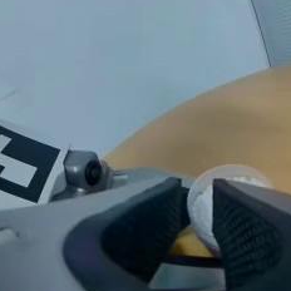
Prompt: Depth of point x=168, y=161 from the viewer?
Response: Around 35.2 centimetres.

Prompt: Measured from the camera, is point x=189, y=167 farther than point x=57, y=127? Return a boolean.
Response: False

Prompt: distance camera point x=271, y=66
Response: 92.9 centimetres, roughly.

Prompt: distance from camera to point x=139, y=28?
Response: I'd estimate 104.5 centimetres.

Prompt: Depth to point x=112, y=113, please.
Response: 127.6 centimetres, roughly.

